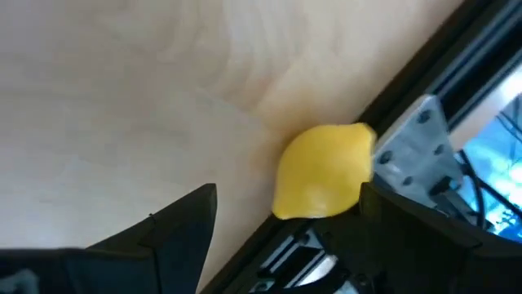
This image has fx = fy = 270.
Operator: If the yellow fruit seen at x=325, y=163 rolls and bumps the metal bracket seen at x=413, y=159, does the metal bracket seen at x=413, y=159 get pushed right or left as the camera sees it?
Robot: right
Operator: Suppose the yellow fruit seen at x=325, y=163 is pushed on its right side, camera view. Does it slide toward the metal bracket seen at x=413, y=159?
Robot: no
